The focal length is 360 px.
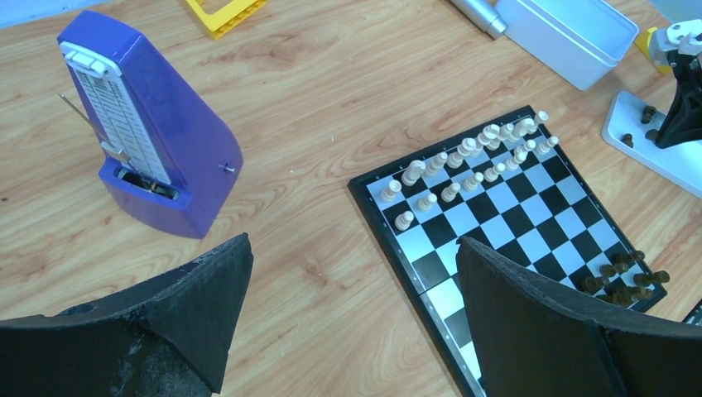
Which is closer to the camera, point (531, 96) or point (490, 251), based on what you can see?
point (490, 251)

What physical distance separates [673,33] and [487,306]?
490 millimetres

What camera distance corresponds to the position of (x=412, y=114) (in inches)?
18.14

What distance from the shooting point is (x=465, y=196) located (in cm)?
41.3

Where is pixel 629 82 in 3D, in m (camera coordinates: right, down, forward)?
(0.432, -0.190, 0.562)

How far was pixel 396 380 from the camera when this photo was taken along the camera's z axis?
346 mm

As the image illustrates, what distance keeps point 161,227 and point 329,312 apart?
0.184 m

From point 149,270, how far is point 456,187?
31.8 cm

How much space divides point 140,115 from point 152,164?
0.058m

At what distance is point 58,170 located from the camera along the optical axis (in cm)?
35.5

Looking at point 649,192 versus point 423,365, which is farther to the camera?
point 649,192

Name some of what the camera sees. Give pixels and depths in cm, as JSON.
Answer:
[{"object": "metronome", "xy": [156, 141], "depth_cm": 24.8}]

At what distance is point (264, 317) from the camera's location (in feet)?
1.128

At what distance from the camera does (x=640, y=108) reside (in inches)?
21.26

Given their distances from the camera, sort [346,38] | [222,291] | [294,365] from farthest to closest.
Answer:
[346,38] → [294,365] → [222,291]

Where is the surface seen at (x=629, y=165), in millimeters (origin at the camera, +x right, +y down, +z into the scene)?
(384, -52, 501)

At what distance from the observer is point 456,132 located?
0.464m

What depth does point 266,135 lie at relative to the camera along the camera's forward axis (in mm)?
412
